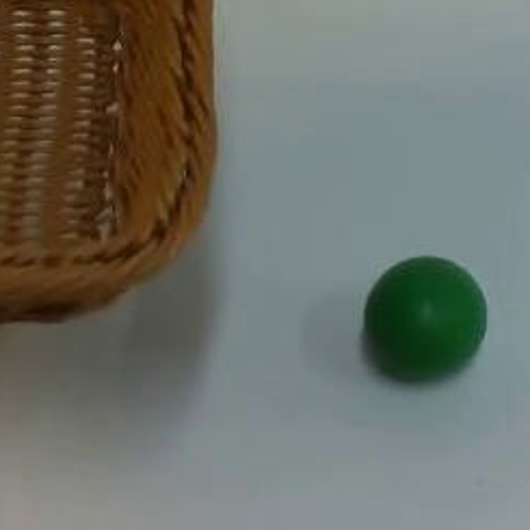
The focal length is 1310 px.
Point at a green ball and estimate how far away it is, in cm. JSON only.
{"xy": [425, 308], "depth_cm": 45.0}
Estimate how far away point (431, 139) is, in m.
0.544
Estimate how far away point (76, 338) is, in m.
0.517
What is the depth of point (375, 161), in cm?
54.3
